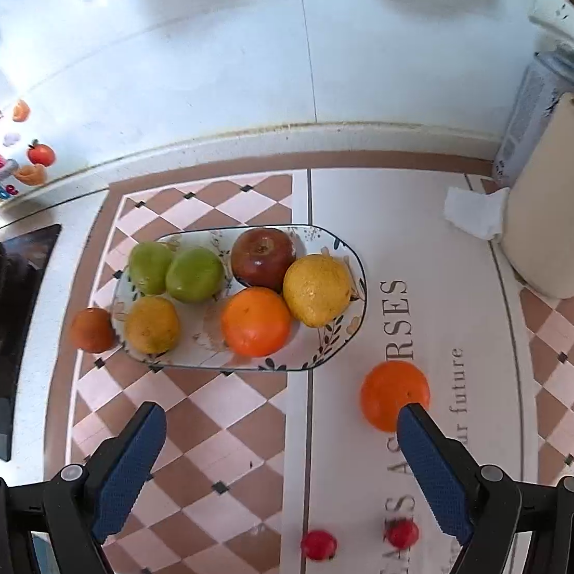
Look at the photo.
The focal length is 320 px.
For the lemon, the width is six centimetres.
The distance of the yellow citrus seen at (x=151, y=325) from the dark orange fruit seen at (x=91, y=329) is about nine centimetres.
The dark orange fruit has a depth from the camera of thirty-one centimetres.
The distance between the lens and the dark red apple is twenty-nine centimetres.
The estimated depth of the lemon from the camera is twenty-seven centimetres.
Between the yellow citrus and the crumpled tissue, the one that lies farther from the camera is the crumpled tissue.
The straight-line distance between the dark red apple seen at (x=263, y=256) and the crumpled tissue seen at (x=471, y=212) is twenty-seven centimetres.
